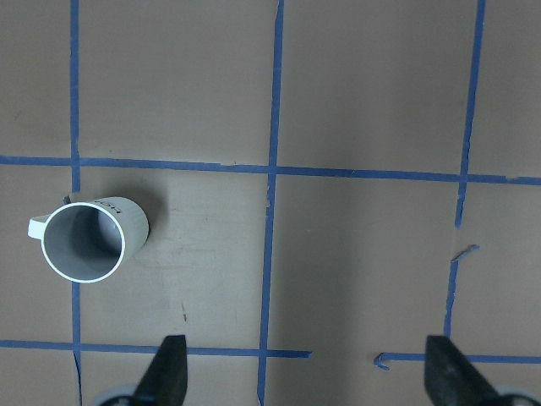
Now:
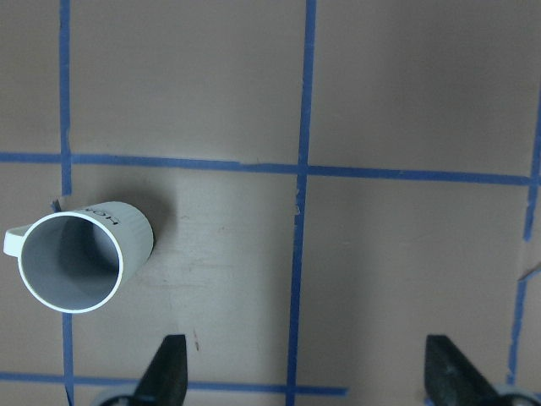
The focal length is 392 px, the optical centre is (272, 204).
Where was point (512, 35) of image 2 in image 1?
[442, 60]
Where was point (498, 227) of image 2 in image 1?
[433, 217]
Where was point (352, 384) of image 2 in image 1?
[315, 348]
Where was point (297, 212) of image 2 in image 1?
[268, 205]
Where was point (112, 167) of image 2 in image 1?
[114, 168]
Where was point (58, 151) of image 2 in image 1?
[69, 156]
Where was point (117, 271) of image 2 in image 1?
[119, 251]
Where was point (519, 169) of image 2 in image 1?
[451, 168]
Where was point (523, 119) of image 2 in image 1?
[452, 128]
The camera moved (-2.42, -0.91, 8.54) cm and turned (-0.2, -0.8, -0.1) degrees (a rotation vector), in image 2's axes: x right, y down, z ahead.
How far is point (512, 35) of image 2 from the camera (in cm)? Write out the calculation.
Match in image 1: (442, 60)
Lens distortion: small
Corrected for the turn = (442, 60) rotated by (0.2, 0.8, 0.1) degrees = (449, 58)
Shift in x = 449 - 512 = -63 px
Pixels from centre = 449 - 272 = 177 px
Depth = (focal length · move right - pixels from centre · move ahead) / shift = (392 · (-2.42) - 177 · 8.54) / (-63) = (-948.64 - 1511.58) / (-63) = -2460.22 / (-63) = 39.1 cm
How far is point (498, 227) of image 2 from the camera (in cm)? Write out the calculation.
Match in image 1: (433, 217)
Lens distortion: small
Corrected for the turn = (433, 217) rotated by (0.2, 0.8, 0.1) degrees = (439, 216)
Shift in x = 439 - 498 = -59 px
Pixels from centre = 439 - 272 = 167 px
Depth = (focal length · move right - pixels from centre · move ahead) / shift = (392 · (-2.42) - 167 · 8.54) / (-59) = (-948.64 - 1426.18) / (-59) = -2374.82 / (-59) = 40.3 cm
